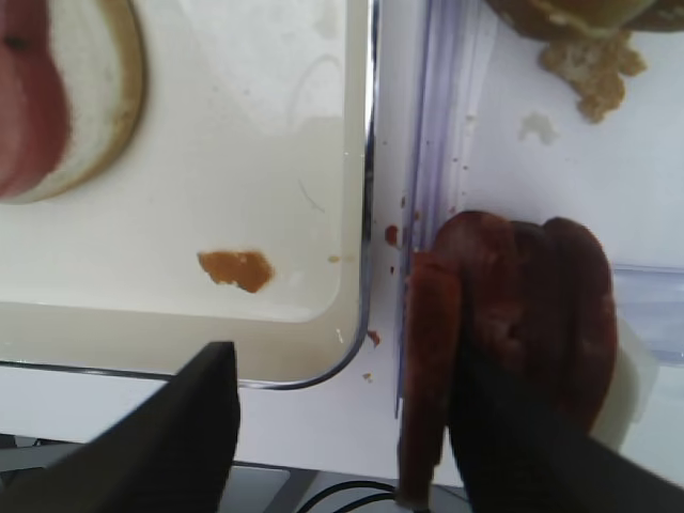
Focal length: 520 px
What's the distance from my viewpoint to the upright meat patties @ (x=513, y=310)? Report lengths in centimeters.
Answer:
Close to 11.8 centimeters.
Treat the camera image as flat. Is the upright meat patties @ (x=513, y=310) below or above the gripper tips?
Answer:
The upright meat patties @ (x=513, y=310) appears above the gripper tips in the camera image.
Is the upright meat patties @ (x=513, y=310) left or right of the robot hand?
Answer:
Right, I think.
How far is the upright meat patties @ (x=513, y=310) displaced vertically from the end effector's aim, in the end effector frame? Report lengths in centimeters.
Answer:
1.6 centimeters up relative to the gripper axis.
